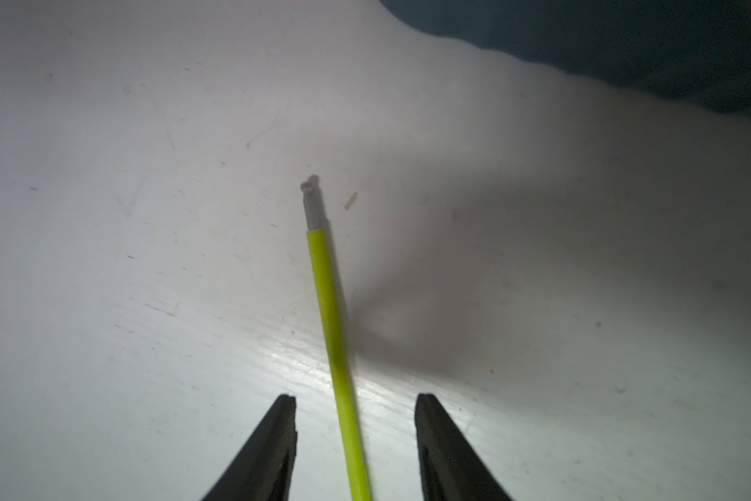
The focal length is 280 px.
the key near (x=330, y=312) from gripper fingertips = 3.6 cm
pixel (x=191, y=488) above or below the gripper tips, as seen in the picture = below
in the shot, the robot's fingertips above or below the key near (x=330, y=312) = below
